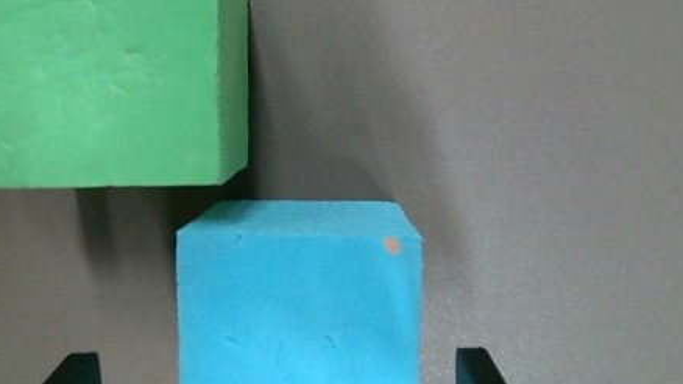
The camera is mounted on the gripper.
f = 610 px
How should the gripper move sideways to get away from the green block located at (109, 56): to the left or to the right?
right
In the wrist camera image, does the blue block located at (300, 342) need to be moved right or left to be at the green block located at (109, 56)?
left
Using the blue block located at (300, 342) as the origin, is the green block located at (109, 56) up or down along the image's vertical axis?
up
